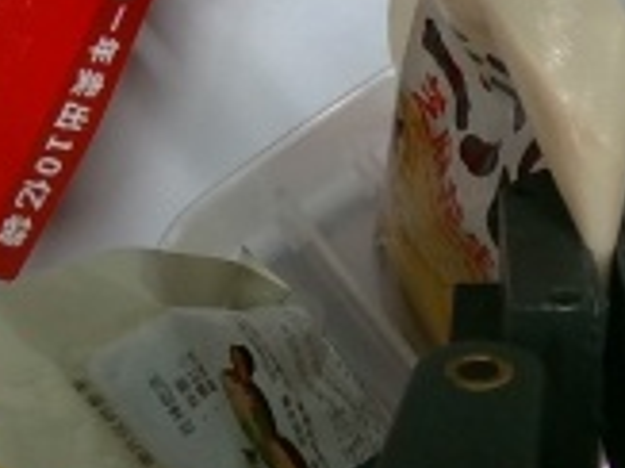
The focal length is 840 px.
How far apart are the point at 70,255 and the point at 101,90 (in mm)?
44

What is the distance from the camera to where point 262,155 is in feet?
0.76

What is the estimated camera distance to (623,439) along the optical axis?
79mm

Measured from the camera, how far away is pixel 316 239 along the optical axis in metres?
0.22

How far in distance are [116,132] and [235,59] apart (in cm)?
3.7

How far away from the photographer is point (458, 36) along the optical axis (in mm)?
101

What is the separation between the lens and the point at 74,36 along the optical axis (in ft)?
0.73

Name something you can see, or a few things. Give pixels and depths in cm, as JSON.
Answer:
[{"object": "spouted pouch", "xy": [504, 28], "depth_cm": 8.4}]

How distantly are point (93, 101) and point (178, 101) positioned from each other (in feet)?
0.09

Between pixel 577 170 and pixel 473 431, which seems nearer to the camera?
pixel 473 431

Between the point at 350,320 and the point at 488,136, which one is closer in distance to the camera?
the point at 488,136

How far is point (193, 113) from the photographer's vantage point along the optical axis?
23.7 centimetres

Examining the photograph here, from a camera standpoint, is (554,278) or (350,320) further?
(350,320)

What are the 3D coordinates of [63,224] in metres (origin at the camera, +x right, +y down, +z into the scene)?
(-0.061, -0.003, 0.233)

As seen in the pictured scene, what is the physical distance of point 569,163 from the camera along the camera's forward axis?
0.282 feet

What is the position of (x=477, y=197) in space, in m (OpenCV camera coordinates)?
(0.024, -0.005, 0.120)

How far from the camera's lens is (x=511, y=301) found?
79mm

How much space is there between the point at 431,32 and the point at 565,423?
0.183ft
